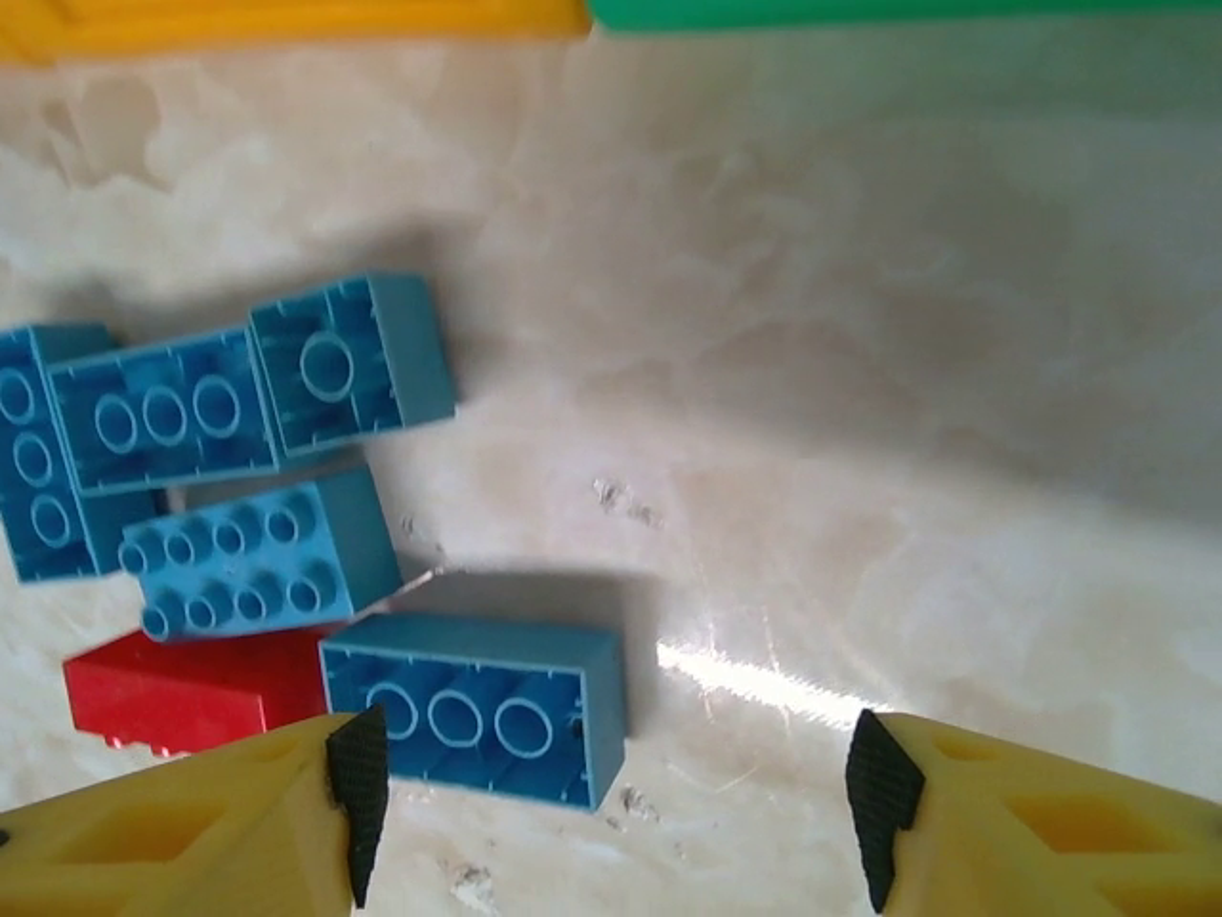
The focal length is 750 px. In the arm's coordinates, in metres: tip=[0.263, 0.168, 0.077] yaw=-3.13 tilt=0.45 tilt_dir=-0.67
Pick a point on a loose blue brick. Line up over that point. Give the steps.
Loose blue brick: pixel (474, 711)
Where the gripper would land: (728, 583)
Error right in the picture ≈ -0.052 m
Error up in the picture ≈ -0.030 m
Picture right, in the arm's axes = (cos(yaw), sin(yaw)) = (cos(-3.13), sin(-3.13)) = (-1.000, -0.012)
Picture up, in the arm's axes = (-sin(yaw), cos(yaw)) = (0.012, -1.000)
Move = error right × picture right + error up × picture up = -0.052 × (-1.000, -0.012) + (-0.030) × (0.012, -1.000) = (0.052, 0.031) m
New position = tip + move = (0.263, 0.168) + (0.052, 0.031) = (0.315, 0.199) m
Length of the move = √(0.052² + 0.031²) = 0.061 m
Lined up before the move (within 0.02 m)? 0.061 ≥ 0.02, so no
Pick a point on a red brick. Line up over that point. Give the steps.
Red brick: pixel (182, 692)
Where the gripper would land: (728, 583)
Error right in the picture ≈ -0.119 m
Error up in the picture ≈ -0.031 m
Picture right, in the arm's axes = (cos(yaw), sin(yaw)) = (cos(-3.13), sin(-3.13)) = (-1.000, -0.012)
Picture up, in the arm's axes = (-sin(yaw), cos(yaw)) = (0.012, -1.000)
Move = error right × picture right + error up × picture up = -0.119 × (-1.000, -0.012) + (-0.031) × (0.012, -1.000) = (0.119, 0.032) m
New position = tip + move = (0.263, 0.168) + (0.119, 0.032) = (0.382, 0.200) m
Length of the move = √(0.119² + 0.032²) = 0.123 m
Lined up before the move (within 0.02 m)? 0.123 ≥ 0.02, so no
